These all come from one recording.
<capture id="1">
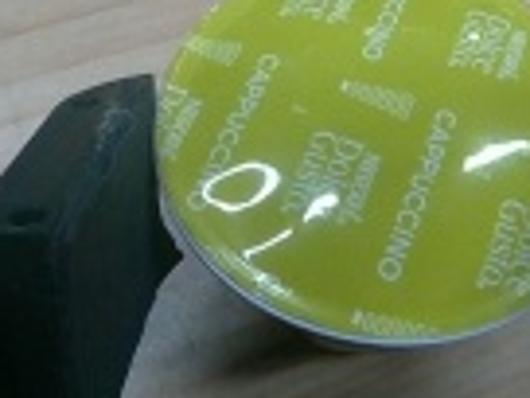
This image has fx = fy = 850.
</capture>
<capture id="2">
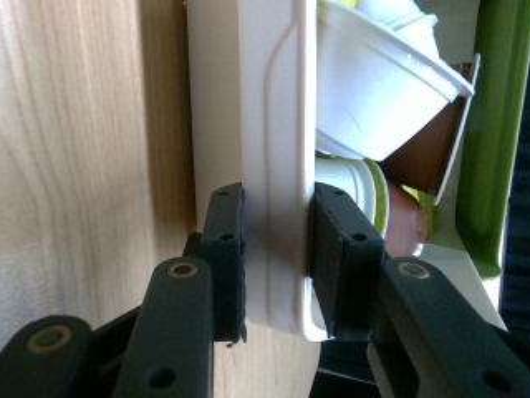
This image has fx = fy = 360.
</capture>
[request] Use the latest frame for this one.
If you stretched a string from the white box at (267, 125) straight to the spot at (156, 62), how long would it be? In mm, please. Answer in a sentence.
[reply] As the crow flies, the white box at (267, 125) to the spot at (156, 62) is 61 mm.
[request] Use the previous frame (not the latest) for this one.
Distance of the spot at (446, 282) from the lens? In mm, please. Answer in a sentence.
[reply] The camera is separated from the spot at (446, 282) by 86 mm.
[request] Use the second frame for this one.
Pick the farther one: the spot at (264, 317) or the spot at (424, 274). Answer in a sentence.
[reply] Between the spot at (264, 317) and the spot at (424, 274), the greater distance from the camera belongs to the spot at (264, 317).
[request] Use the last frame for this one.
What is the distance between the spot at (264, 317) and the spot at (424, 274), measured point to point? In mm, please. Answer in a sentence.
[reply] Between the spot at (264, 317) and the spot at (424, 274), the distance is 45 mm.
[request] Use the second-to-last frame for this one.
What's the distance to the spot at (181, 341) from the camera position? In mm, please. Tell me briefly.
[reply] The spot at (181, 341) is at a depth of 128 mm.
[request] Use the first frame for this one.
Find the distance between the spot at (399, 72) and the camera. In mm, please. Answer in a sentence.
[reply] Relative to the camera, the spot at (399, 72) sits at a depth of 95 mm.
